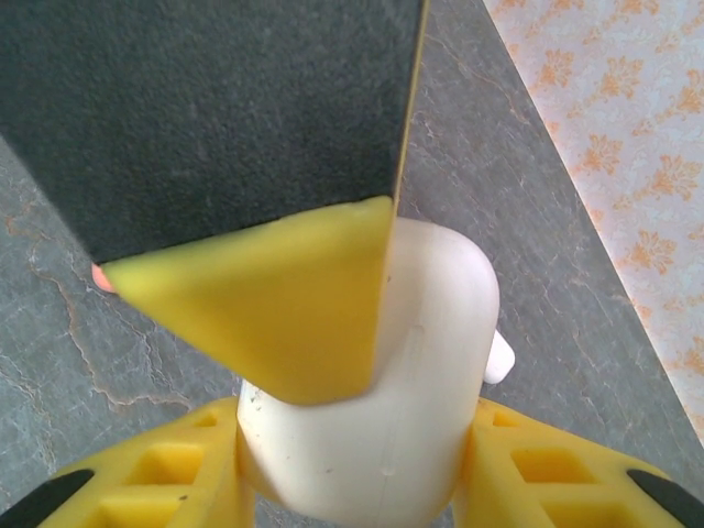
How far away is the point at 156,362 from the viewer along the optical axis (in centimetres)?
29.6

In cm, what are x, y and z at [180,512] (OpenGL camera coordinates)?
(-2.3, -3.2, -5.5)

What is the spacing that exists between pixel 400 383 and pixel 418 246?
2.3 cm

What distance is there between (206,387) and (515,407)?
0.285 metres

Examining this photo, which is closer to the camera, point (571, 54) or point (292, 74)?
point (292, 74)

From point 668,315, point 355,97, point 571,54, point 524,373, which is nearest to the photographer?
point 355,97

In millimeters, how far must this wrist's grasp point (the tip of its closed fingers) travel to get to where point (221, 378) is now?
243

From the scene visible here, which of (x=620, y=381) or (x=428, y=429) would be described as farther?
(x=620, y=381)

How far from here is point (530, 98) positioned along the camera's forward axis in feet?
2.027

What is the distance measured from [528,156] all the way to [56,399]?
557 millimetres

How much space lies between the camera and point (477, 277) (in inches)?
2.83

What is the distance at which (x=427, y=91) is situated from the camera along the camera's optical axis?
0.522 meters

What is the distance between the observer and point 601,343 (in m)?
0.495

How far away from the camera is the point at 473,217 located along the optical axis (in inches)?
18.84

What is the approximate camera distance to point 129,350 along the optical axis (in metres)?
0.291

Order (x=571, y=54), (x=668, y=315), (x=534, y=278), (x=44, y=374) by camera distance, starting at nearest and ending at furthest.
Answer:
(x=44, y=374) < (x=534, y=278) < (x=668, y=315) < (x=571, y=54)

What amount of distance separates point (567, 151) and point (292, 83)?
0.659 metres

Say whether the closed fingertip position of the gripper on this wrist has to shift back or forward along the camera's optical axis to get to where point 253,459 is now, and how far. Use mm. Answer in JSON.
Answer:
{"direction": "back", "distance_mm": 24}

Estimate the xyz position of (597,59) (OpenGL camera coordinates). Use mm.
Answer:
(317, 263, -559)

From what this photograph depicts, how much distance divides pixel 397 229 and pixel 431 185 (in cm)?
41.0

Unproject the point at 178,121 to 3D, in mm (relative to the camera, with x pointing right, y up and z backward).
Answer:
(-19, 15, -47)

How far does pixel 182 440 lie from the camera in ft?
0.236

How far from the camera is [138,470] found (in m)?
0.064

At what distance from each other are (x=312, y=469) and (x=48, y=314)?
0.929 feet

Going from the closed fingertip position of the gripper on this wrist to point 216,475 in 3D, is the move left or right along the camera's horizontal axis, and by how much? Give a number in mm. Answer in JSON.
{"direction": "left", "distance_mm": 21}

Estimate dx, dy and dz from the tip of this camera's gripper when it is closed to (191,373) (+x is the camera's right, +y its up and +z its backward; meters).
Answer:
(-0.117, -0.045, -0.209)

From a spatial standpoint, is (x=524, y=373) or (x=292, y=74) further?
(x=524, y=373)
